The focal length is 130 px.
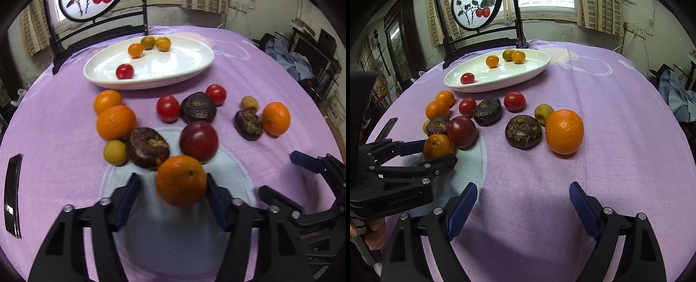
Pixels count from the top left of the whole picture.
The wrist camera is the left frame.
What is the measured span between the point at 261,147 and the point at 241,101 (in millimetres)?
73

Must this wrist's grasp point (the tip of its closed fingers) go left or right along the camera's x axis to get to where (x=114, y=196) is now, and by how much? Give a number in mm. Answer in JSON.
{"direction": "left", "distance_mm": 39}

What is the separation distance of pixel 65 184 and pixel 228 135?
0.672 feet

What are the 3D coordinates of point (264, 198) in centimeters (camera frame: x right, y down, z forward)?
(8.9, 5.3, 9.6)

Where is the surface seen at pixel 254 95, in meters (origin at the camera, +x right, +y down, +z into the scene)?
(0.146, -0.083, 0.191)

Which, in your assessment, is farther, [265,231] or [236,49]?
[236,49]

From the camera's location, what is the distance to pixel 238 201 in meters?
0.073

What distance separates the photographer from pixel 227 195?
82mm

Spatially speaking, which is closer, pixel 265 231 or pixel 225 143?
pixel 265 231

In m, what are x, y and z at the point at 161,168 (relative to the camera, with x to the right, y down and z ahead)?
(-0.007, 0.020, 0.101)

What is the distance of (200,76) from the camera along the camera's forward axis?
21.2 cm

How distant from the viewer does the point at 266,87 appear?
20.4cm

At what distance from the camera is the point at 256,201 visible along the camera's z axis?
0.357 ft

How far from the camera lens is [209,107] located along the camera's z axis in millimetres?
145

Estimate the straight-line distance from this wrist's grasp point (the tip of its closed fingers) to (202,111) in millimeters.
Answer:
80

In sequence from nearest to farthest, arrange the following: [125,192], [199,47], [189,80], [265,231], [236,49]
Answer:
[265,231] → [125,192] → [189,80] → [199,47] → [236,49]

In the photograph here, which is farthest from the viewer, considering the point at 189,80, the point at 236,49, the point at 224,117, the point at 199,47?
the point at 236,49

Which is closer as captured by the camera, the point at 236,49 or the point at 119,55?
the point at 119,55

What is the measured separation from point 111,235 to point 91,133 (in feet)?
0.442

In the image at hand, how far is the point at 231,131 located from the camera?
152 millimetres

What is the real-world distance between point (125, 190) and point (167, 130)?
8.5cm

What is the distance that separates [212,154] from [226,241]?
0.086m

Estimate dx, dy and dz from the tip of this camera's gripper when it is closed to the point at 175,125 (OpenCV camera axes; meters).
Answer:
(0.005, -0.055, 0.024)

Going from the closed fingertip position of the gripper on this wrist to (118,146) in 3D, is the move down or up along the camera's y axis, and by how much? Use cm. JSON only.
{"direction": "up", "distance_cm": 3.2}

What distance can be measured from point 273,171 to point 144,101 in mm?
193

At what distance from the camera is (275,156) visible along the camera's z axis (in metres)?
0.133

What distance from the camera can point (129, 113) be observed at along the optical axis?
0.125 meters
